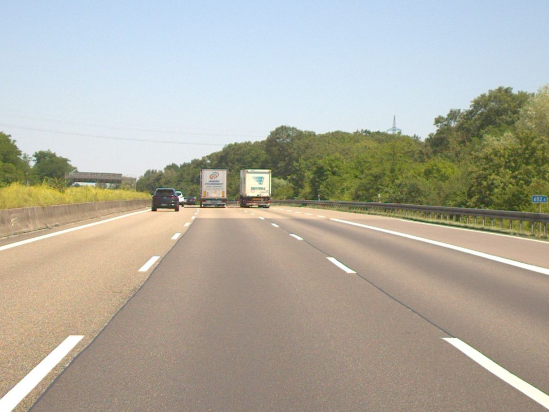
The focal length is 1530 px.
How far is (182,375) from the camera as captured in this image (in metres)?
12.4

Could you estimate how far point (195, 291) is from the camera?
2207cm

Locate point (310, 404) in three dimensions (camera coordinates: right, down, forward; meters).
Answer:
(0.25, 1.37, 10.68)

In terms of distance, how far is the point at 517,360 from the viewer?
13.7 metres

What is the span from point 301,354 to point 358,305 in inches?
233

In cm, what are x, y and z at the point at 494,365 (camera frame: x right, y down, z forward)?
(194, 139, 1349)

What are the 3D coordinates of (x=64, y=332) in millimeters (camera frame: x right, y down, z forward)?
(-2162, 1289, 15731)

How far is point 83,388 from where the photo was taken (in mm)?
11343

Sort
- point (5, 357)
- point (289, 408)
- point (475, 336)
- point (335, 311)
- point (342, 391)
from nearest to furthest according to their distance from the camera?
point (289, 408)
point (342, 391)
point (5, 357)
point (475, 336)
point (335, 311)

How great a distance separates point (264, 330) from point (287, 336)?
1.83ft

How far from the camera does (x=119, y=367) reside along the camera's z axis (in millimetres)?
12750

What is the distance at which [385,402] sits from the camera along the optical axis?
11.0m

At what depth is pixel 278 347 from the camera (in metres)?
14.4

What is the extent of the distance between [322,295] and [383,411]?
10.8 m

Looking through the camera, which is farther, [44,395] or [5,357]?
[5,357]

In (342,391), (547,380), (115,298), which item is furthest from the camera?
(115,298)

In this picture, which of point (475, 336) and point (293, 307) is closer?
point (475, 336)

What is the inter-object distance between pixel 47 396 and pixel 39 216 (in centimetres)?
4240

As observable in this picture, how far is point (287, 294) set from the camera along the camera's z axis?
70.8 feet

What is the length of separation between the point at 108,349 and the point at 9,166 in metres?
35.5

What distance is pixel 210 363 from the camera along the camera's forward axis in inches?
517

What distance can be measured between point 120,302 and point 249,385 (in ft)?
26.8

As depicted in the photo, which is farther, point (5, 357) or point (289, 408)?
point (5, 357)
